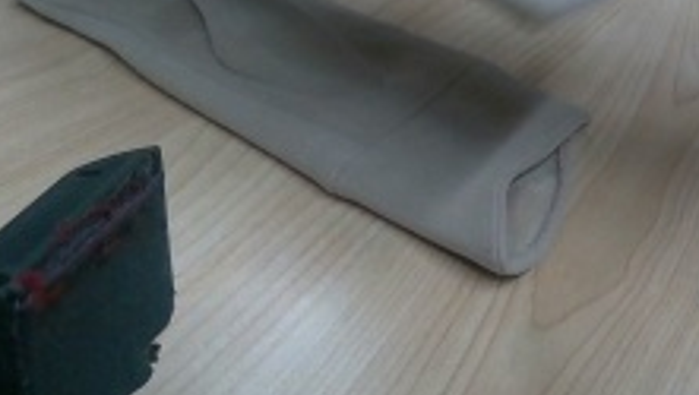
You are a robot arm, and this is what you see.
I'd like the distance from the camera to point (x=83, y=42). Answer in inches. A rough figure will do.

11 in

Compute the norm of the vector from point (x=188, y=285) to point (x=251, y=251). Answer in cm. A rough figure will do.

2 cm

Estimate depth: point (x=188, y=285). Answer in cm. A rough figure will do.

18 cm

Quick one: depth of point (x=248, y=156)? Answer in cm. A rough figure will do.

22 cm

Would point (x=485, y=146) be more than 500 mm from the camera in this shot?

no

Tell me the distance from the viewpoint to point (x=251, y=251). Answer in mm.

191 mm

